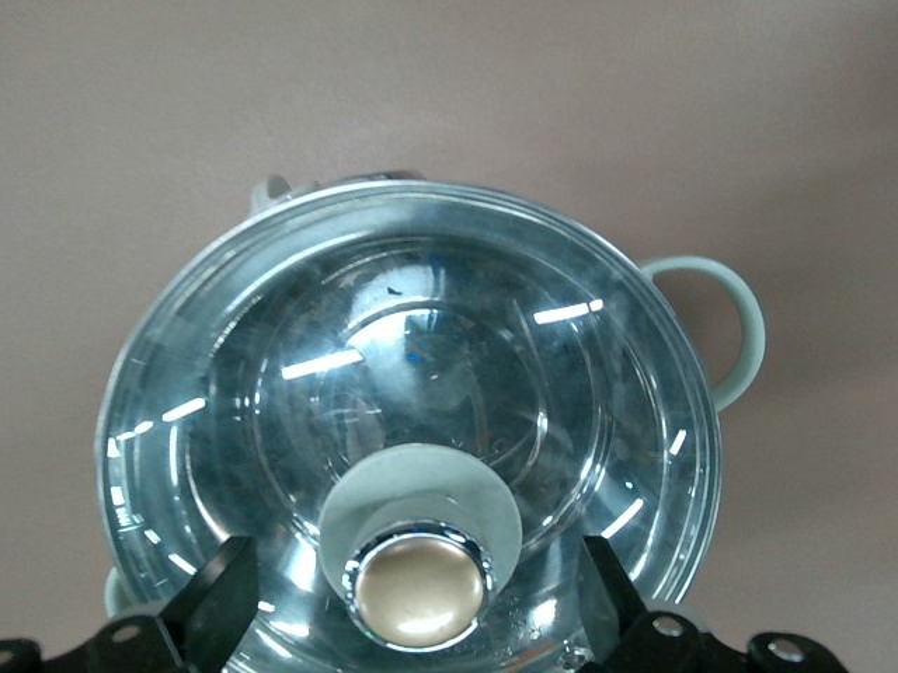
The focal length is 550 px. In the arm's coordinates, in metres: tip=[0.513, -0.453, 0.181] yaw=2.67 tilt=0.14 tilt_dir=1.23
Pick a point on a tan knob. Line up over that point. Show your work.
Tan knob: at (417, 595)
Spot straight below the gripper: (419, 548)
Error right in the image ≈ 0.000 m
Error up in the image ≈ -0.010 m
Image right, in the arm's axes = (cos(yaw), sin(yaw)) = (cos(2.67), sin(2.67)) = (-0.891, 0.454)
Image up, in the arm's axes = (-sin(yaw), cos(yaw)) = (-0.454, -0.891)
Move = error right * image right + error up * image up = 0.000 * (-0.891, 0.454) + (-0.010) * (-0.454, -0.891) = (0.005, 0.009) m
New position = tip + move = (0.513, -0.453) + (0.005, 0.009) = (0.518, -0.444) m
Distance to move = sqrt(0.005^2 + 0.009^2) = 0.010 m
Lined up already (within 0.02 m)? 0.010 < 0.02, so yes
